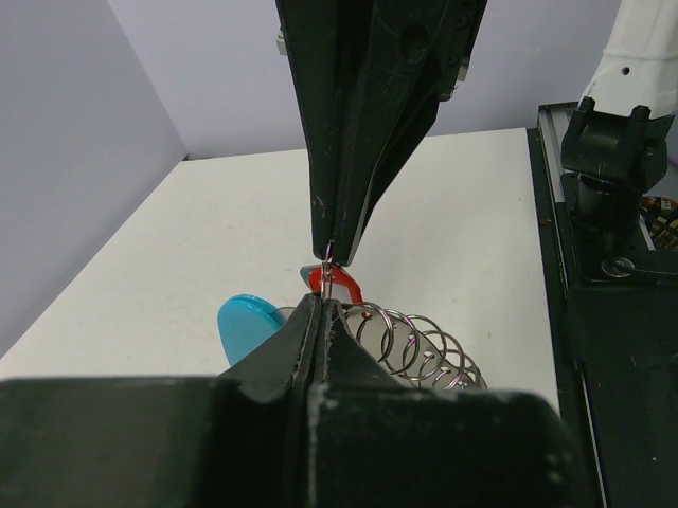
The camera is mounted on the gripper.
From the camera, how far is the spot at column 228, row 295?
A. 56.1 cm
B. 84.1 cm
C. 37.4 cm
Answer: A
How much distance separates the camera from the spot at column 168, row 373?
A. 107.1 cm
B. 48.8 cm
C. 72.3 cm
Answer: B
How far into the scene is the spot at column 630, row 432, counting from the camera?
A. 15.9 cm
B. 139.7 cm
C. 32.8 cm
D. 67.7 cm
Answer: C
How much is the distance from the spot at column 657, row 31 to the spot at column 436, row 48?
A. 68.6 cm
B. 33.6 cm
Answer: B
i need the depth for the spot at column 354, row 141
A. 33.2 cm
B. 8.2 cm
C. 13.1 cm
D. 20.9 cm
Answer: C
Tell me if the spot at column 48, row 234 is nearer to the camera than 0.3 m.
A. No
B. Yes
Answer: A
